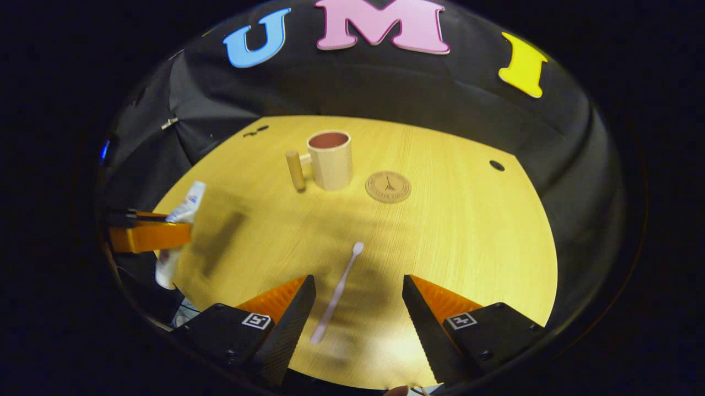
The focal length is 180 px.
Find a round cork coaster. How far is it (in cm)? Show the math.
Position in the image: (388, 186)
Endpoints: (365, 187), (410, 187)
Size in the image = 410 - 365 = 45 px
Actual size ~ 8.9 cm
Depth = focal length * actual size / size in the image = 180 * 8.9 / 45 = 35.6 cm
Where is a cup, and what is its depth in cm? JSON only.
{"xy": [329, 155], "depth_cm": 27.4}
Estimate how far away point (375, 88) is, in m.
0.422
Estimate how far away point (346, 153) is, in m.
0.287
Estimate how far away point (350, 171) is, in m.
0.327
